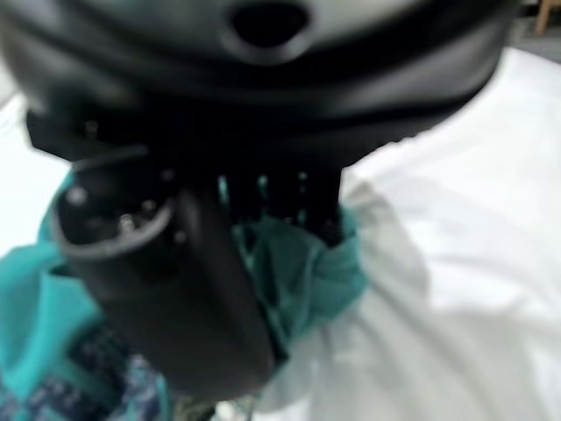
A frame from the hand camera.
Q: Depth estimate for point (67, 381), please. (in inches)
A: approximately 4.1 in
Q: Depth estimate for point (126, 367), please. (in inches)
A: approximately 4.2 in
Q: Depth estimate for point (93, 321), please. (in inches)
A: approximately 4.3 in
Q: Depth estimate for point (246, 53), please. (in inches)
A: approximately 1.9 in
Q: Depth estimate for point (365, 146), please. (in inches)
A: approximately 2.7 in
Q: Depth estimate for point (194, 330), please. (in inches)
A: approximately 2.5 in
